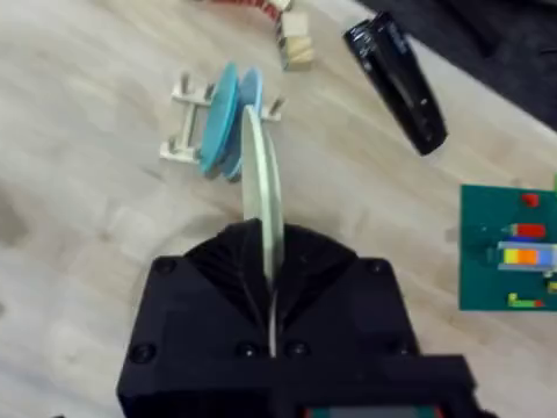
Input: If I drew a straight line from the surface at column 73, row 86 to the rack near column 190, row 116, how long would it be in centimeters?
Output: ~13.0 cm.
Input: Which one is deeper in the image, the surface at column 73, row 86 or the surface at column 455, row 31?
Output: The surface at column 455, row 31.
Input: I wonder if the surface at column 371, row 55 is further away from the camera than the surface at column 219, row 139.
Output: Yes.
